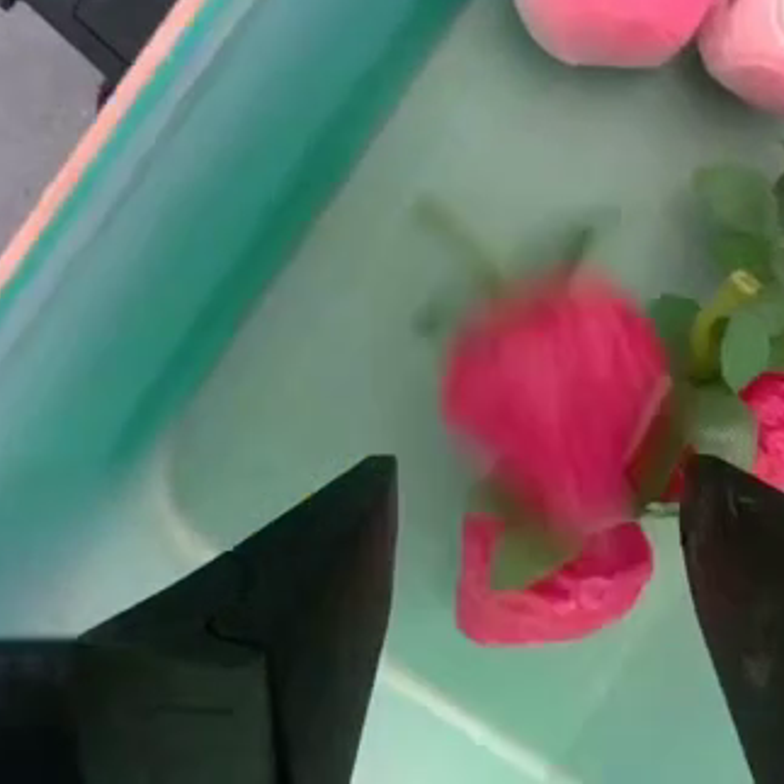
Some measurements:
I need to line up with the red strawberry at (x=554, y=396). How far sideways? Tell me briefly.
Answer: That's 1 millimeter right.
